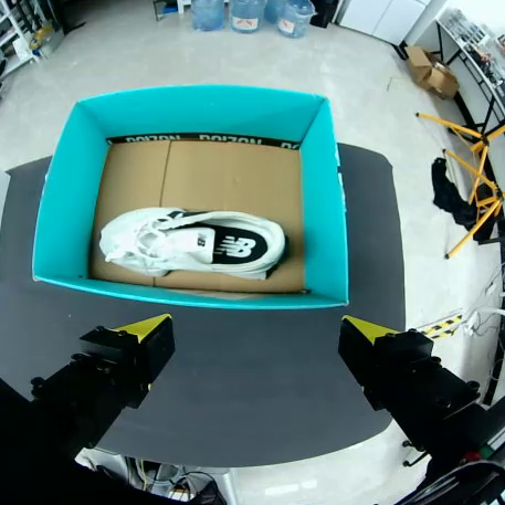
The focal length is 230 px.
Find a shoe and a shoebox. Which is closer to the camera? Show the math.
Shoe: at (154, 241), depth: about 29.7 cm
Shoebox: at (252, 150), depth: about 41.7 cm
Depths: 29.7 < 41.7
Closer to the camera: shoe
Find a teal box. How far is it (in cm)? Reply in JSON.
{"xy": [296, 119], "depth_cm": 34.4}
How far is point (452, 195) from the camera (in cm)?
137.7
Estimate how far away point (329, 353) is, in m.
0.380
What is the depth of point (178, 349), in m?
0.352
